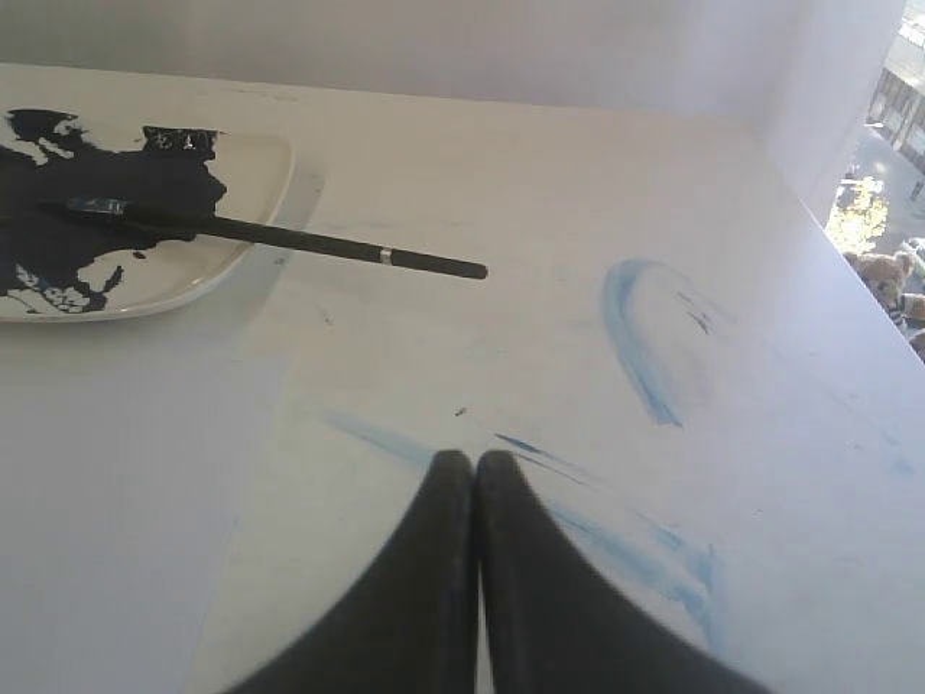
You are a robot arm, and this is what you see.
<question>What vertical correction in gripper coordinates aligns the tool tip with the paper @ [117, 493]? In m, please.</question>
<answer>0.100 meters down</answer>
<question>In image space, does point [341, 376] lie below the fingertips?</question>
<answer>No</answer>
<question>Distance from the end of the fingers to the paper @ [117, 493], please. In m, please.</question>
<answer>0.234 meters</answer>
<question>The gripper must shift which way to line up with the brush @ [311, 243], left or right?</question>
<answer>Left</answer>
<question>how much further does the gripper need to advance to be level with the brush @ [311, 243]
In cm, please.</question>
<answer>29.4 centimeters</answer>
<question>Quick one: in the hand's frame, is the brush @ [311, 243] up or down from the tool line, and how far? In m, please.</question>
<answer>0.030 meters down</answer>
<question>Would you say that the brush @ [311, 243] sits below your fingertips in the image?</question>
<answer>No</answer>
